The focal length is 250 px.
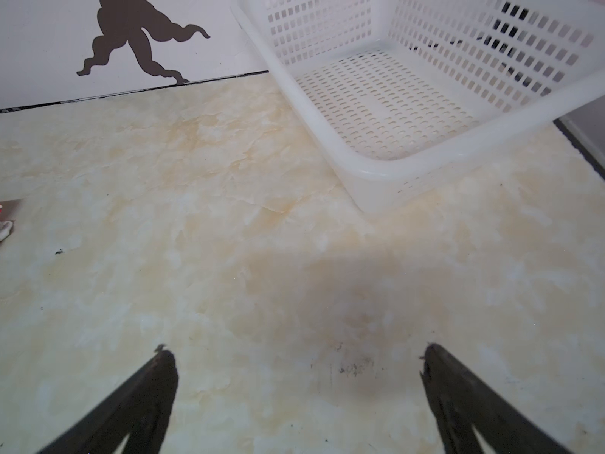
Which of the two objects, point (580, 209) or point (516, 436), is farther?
point (580, 209)

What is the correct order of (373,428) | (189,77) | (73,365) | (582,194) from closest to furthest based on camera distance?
(373,428) → (73,365) → (582,194) → (189,77)

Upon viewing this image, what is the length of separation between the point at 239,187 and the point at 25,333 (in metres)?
0.242

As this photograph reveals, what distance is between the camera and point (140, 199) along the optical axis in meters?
0.314

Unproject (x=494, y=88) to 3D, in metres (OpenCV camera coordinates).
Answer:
(0.220, -0.149, 0.289)

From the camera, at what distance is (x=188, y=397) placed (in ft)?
0.656

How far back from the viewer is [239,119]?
373 millimetres

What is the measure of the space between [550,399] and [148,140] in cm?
49.9

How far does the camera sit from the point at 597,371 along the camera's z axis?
0.179 metres

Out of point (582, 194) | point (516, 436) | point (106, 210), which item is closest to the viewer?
point (516, 436)

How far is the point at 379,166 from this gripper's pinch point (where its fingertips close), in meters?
0.113

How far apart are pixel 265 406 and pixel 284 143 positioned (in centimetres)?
26.7

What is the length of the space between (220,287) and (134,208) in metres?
0.160

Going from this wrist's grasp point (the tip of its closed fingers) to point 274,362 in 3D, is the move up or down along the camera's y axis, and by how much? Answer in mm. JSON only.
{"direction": "down", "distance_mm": 52}

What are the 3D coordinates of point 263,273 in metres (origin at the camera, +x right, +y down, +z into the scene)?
(-0.038, 0.041, 0.245)

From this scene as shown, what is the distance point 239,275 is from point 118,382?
0.123 metres

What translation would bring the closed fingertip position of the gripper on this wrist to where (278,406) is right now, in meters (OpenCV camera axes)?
(-0.018, 0.074, 0.093)

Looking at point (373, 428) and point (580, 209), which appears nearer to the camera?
point (373, 428)

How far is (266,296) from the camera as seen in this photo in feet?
0.765

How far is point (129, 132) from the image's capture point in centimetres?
39.2

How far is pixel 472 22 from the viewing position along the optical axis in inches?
11.42

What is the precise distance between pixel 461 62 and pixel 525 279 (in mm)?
254

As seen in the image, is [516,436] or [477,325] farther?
[477,325]

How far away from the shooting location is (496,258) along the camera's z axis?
226 mm

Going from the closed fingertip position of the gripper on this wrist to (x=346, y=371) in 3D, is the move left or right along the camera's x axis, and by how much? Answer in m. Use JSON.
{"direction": "right", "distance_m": 0.033}

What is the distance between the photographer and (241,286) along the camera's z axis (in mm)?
240

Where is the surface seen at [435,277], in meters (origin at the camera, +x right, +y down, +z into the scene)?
(0.116, 0.040, 0.224)
